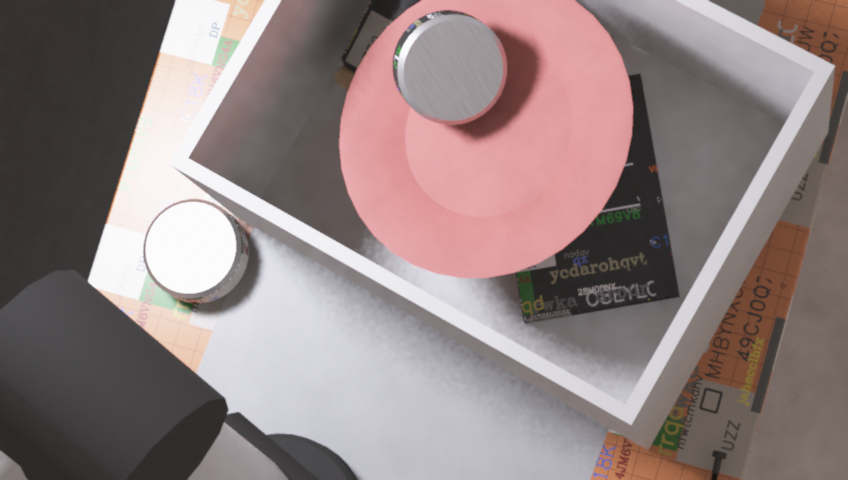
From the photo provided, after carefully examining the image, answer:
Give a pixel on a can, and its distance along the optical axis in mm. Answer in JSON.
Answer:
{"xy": [449, 67], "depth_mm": 1701}

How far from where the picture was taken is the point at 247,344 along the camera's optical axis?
6.174 feet

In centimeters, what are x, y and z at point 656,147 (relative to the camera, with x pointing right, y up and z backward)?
(19.3, 7.7, -185.5)

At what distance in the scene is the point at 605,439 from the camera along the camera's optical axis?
1.82 metres

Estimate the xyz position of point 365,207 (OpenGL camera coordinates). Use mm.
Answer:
(-46, 25, -1748)

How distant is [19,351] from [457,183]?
0.60m

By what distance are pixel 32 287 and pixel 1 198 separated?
1.08 meters

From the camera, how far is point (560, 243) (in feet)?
5.53

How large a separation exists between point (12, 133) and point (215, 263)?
477 mm

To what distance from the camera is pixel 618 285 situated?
1.82 m

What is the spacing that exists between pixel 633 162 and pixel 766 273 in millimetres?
141

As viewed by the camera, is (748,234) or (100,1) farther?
(100,1)

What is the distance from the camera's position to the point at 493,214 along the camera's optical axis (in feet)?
5.65

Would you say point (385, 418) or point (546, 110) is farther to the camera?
point (385, 418)

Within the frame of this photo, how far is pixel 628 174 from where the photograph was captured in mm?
1840

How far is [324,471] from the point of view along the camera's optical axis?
1.82m

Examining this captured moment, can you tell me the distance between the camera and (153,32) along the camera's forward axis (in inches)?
101.66
